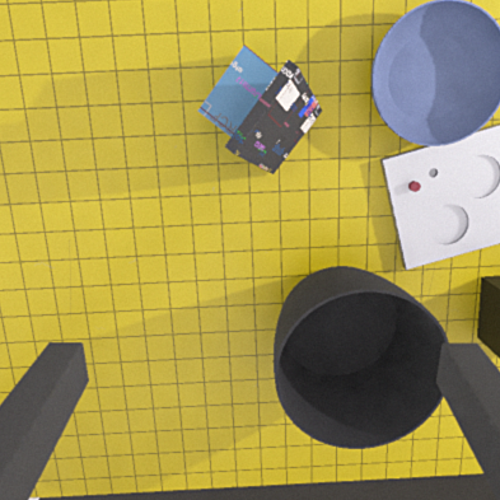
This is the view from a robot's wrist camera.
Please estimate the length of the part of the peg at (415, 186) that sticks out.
0.007 m
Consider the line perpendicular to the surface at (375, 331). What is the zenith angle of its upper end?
0 degrees
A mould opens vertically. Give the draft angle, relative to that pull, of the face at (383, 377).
10 degrees
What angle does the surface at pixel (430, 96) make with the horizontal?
0 degrees
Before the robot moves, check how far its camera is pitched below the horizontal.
75 degrees
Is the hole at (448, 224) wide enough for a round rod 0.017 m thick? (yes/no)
yes
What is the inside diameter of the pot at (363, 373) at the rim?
0.127 m
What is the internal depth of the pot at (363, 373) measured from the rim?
0.093 m
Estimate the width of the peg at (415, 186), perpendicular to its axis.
0.008 m
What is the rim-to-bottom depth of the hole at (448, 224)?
0.004 m
